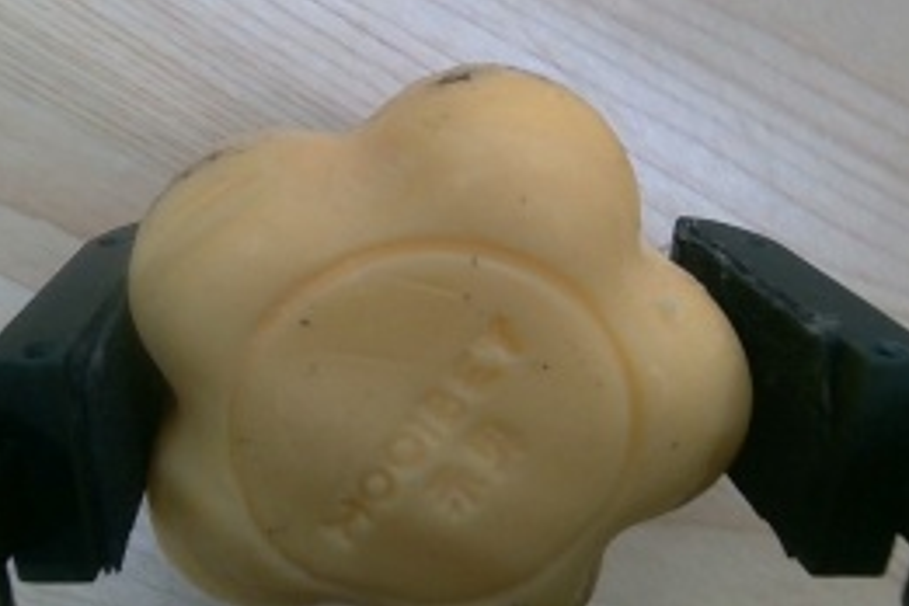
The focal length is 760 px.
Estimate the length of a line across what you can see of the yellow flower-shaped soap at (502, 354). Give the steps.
Physical size ≈ 5.7 cm
Edge pixels: (150, 482), (697, 285)
Apparent size = √((697 - 150)² + (482 - 285)²) = 581 px
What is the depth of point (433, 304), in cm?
6.3
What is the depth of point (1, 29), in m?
0.128
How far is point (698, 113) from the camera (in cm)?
12.7
